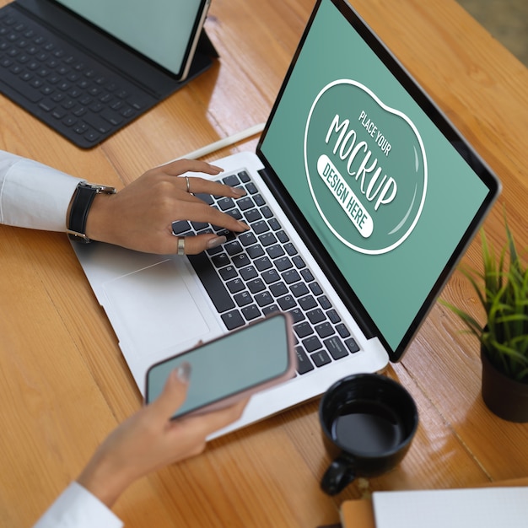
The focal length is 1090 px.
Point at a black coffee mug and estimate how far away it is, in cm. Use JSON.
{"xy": [365, 428], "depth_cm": 97.3}
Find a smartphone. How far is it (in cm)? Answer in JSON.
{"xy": [231, 366], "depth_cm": 91.5}
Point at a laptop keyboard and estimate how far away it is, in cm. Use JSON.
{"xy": [267, 278], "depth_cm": 109.1}
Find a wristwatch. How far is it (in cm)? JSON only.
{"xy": [83, 209], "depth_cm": 112.1}
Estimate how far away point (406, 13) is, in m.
1.364
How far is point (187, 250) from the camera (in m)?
1.098
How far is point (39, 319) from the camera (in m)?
1.080
